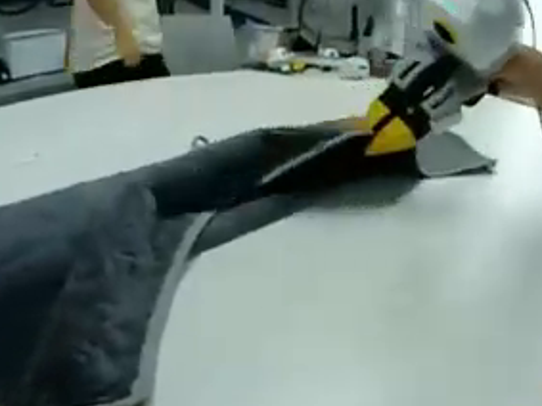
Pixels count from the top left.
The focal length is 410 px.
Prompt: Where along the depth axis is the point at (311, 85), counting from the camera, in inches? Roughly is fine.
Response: It's 47 inches away.

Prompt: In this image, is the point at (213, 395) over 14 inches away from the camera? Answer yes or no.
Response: no

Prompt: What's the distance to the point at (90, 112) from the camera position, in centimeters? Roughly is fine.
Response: Somewhere near 74 centimeters.

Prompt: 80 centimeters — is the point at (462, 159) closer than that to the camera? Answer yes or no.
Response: yes

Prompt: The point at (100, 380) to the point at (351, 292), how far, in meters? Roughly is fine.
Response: My estimate is 0.16 meters.

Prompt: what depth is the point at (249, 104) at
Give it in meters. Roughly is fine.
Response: Estimated at 0.82 meters.

